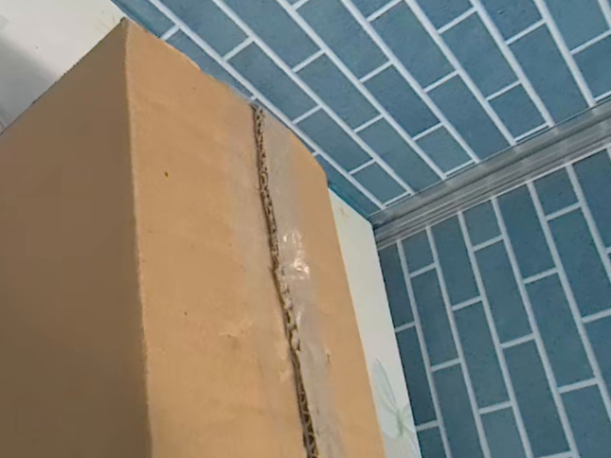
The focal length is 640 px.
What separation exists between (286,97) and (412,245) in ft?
0.992

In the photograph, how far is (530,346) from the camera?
81.3 centimetres

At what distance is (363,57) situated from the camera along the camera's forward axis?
720 millimetres

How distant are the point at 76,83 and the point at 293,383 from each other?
0.408 ft

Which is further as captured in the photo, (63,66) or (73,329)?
(63,66)

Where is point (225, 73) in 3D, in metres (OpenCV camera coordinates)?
(-0.092, -0.151, 0.698)

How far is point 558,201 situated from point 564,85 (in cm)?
12.6

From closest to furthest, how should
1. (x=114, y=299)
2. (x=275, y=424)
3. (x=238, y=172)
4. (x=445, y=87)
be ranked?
(x=114, y=299)
(x=275, y=424)
(x=238, y=172)
(x=445, y=87)

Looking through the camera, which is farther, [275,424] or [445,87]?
[445,87]

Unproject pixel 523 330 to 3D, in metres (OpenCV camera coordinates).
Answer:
(0.234, 0.116, 0.825)

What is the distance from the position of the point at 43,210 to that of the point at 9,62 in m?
0.248

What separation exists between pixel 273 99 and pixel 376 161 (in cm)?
18.2

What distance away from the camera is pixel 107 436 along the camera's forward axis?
0.155 m

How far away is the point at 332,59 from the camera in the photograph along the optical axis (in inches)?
28.12

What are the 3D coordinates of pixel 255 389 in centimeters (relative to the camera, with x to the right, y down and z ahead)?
(-1.6, 4.6, 19.2)

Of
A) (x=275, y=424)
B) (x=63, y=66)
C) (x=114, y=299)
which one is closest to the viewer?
(x=114, y=299)

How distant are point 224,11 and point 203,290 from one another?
496mm

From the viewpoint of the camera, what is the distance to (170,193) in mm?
196

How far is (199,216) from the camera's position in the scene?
8.08 inches

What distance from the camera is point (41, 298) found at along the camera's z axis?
7.59 inches

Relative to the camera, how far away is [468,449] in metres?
0.798

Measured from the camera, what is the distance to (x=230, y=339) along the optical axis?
0.191m
